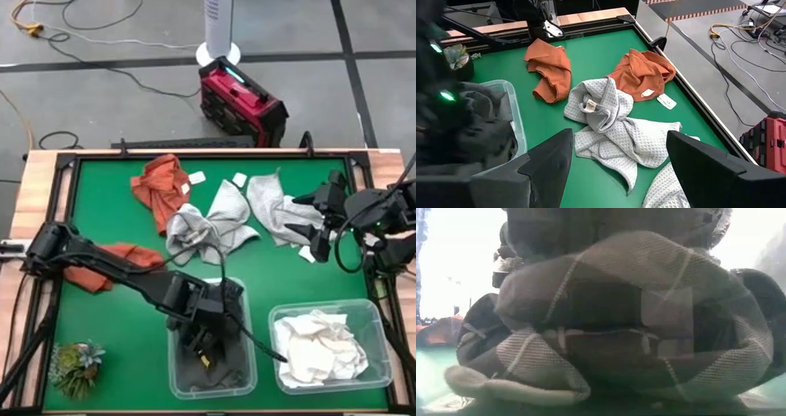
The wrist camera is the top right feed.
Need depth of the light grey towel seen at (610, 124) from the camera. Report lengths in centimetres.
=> 42.1 cm.
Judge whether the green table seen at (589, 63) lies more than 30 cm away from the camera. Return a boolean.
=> True
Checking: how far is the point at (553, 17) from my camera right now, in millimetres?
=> 739 mm.
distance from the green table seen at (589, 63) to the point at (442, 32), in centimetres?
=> 43.5 cm.
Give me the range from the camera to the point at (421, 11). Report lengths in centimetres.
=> 19.6 cm.
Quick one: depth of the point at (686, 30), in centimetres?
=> 244.8 cm.
